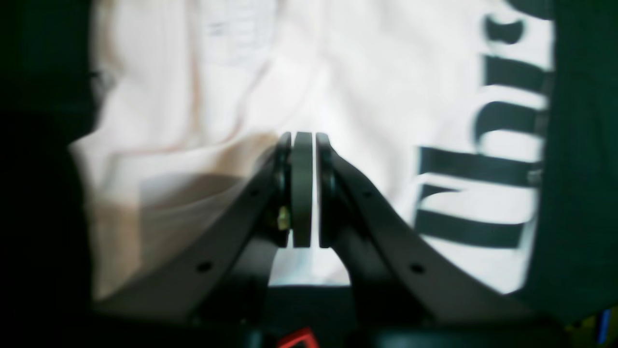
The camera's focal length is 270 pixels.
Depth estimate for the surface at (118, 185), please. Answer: 14.1 centimetres
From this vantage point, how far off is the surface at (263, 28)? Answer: 14.2 centimetres
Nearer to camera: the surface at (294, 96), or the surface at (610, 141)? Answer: the surface at (294, 96)
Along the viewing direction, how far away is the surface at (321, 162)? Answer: 9.4 centimetres
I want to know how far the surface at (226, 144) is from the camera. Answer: 14.8 centimetres
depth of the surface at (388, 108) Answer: 16.4 centimetres
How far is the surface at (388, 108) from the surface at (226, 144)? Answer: 10.0 centimetres
